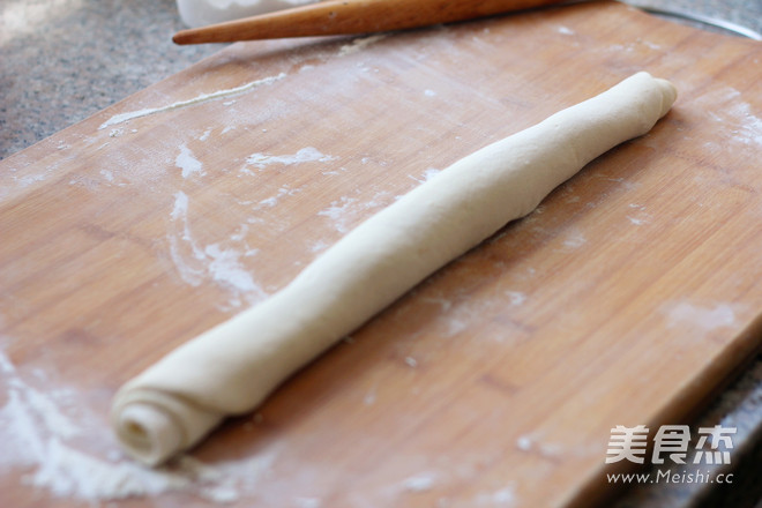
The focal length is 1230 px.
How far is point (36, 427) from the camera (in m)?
0.546
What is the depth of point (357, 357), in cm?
57.3
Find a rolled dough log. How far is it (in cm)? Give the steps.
Location: (371, 271)
Edges: (121, 438), (666, 82)
Size in pixels = √((666 − 121)² + (438 − 82)²) = 651 px
Actual size ≈ 31.0 cm
Depth = focal length × actual size ÷ size in pixels = 1230 × 31.0 ÷ 651 = 58.6 cm
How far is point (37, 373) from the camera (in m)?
0.571
